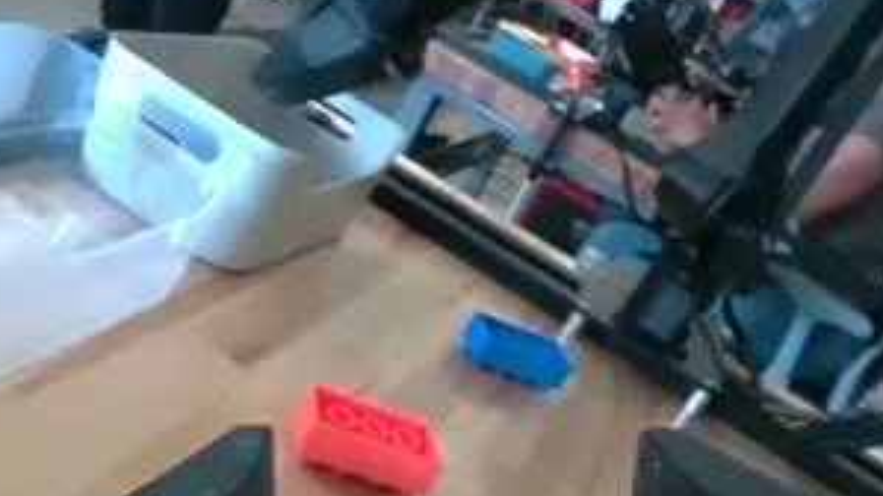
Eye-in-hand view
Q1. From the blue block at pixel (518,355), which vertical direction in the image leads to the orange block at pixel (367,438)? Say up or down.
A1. down

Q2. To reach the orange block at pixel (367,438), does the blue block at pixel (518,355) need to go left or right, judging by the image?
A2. left

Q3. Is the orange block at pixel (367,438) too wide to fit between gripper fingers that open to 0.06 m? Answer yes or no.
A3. no

